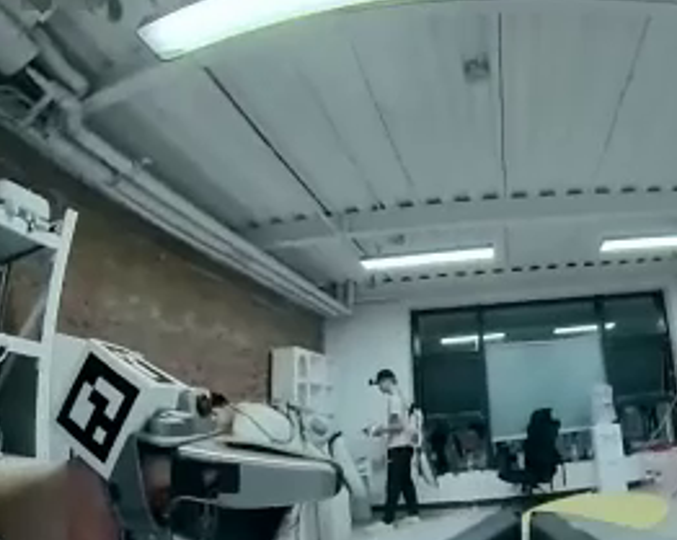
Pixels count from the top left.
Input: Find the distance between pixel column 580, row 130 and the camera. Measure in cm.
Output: 218.4 centimetres
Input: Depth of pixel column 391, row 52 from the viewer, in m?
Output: 1.978 metres
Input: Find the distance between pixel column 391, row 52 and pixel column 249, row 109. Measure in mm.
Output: 955 millimetres
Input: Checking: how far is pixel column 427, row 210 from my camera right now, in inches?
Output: 131.6 inches
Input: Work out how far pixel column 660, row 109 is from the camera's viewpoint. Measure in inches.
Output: 71.2 inches
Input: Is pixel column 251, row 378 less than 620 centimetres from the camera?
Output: yes
